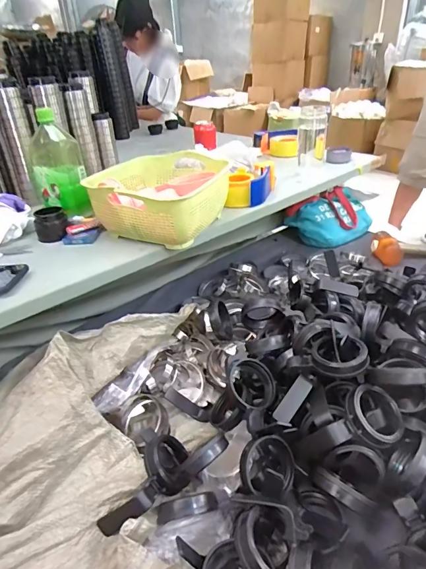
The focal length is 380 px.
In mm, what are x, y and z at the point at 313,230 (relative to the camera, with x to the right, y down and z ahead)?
(266, -144, 1003)

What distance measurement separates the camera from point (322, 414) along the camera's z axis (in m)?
0.44

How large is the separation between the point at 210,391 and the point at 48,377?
23.7cm

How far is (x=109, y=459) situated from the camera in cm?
49.3

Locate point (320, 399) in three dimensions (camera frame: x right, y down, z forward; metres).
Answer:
(0.134, 0.143, 0.472)

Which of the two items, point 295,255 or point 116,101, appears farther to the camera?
point 116,101

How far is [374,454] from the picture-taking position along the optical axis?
0.43 meters

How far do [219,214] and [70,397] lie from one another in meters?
0.44

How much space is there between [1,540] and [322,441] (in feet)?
1.19

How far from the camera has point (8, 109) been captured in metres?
0.81

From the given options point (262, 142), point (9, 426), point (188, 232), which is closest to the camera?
point (9, 426)

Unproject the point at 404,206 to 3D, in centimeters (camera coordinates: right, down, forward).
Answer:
(88.1, -35.6, 174.2)

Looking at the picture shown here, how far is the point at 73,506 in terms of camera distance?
0.44 metres

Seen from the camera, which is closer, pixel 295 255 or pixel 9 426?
pixel 9 426

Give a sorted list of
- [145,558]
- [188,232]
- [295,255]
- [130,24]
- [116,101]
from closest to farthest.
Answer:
[145,558]
[188,232]
[295,255]
[116,101]
[130,24]

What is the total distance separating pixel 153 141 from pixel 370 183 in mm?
1267

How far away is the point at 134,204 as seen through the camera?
66.1 cm

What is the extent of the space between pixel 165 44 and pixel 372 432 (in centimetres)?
206.1

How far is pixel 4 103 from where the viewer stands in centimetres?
80.4

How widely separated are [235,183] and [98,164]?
1.468ft

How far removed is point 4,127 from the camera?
0.82m

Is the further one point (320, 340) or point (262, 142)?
point (262, 142)

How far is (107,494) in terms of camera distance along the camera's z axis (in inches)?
17.84
